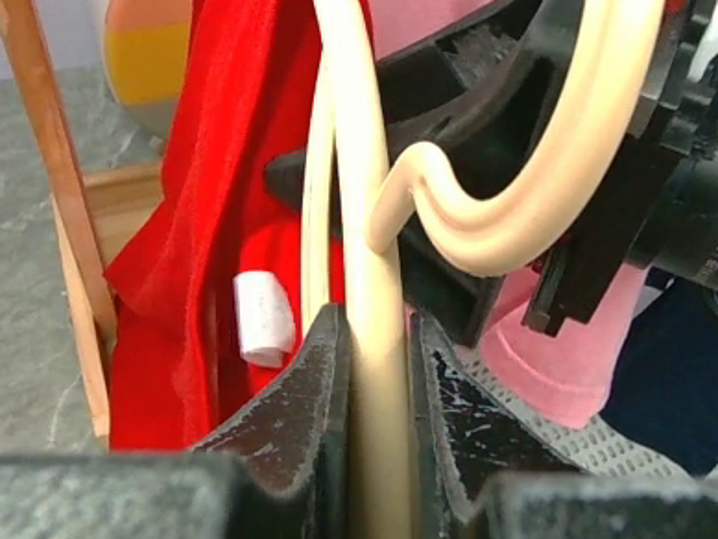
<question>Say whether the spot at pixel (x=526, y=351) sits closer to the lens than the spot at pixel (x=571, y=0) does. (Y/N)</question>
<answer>N</answer>
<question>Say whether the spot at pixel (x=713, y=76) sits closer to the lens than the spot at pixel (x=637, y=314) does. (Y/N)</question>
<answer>Y</answer>
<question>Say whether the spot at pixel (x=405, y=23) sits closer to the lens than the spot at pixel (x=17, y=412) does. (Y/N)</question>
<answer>Y</answer>
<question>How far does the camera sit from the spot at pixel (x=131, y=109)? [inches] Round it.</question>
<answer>Roughly 25 in from the viewpoint.</answer>
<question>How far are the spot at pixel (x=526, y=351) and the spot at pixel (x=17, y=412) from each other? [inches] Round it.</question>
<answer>Close to 16 in.</answer>
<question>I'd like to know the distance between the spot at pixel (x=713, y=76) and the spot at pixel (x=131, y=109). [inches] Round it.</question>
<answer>My estimate is 22 in.</answer>
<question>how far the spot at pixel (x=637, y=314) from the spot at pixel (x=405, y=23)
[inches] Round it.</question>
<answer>About 10 in.</answer>
